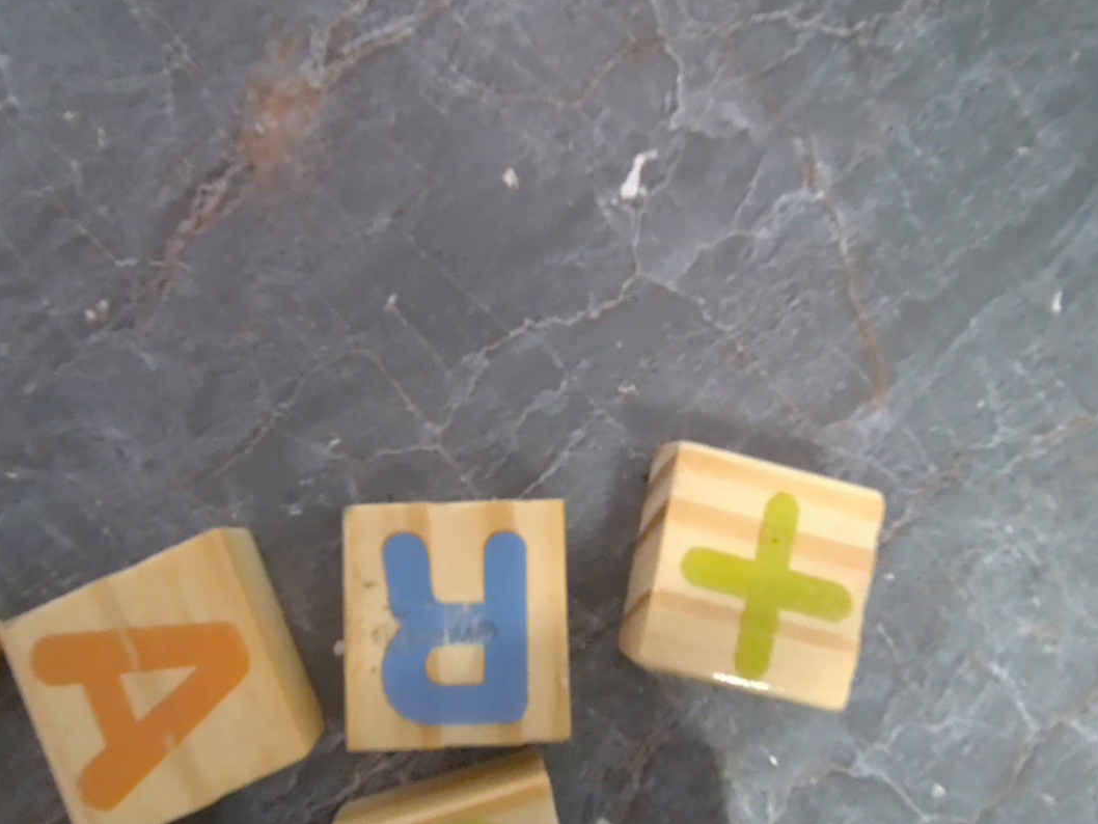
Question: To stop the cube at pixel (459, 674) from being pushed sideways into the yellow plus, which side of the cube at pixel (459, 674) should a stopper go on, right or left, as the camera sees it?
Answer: Right.

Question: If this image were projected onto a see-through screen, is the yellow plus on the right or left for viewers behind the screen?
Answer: Left.

